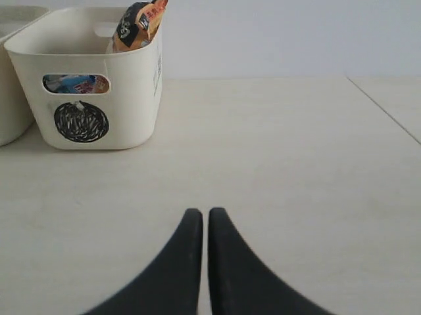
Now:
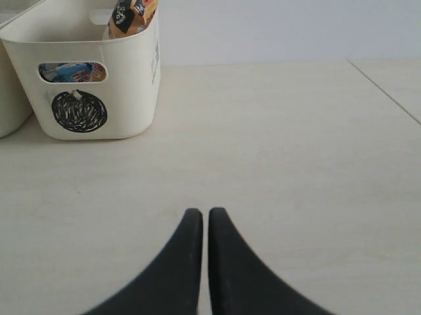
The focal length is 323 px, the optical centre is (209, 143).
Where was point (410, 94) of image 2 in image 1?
[407, 111]
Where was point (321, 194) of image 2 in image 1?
[318, 210]
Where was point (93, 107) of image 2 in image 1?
[95, 118]
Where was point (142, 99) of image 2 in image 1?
[143, 111]
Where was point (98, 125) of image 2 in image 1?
[99, 136]
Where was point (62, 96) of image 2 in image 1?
[64, 106]
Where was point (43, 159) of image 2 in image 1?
[44, 169]
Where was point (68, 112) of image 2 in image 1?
[70, 122]
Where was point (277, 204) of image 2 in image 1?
[274, 219]
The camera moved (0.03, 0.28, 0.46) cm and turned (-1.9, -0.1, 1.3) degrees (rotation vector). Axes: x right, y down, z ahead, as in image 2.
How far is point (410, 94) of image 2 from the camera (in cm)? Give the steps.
Match in image 1: (407, 111)
Lens distortion: small
With the camera's turn undone = (407, 111) rotated by (1.9, 0.1, -1.3) degrees = (408, 96)
Disparity in x = 408 - 410 = -2 px, too small to triangulate
Depth by eye ≈ 56.4 cm
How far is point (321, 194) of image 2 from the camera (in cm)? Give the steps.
Match in image 1: (318, 210)
Lens distortion: small
With the camera's turn undone = (318, 210) rotated by (1.9, 0.1, -1.3) degrees = (319, 196)
Disparity in x = 319 - 321 = -2 px, too small to triangulate
Depth by eye ≈ 36.6 cm
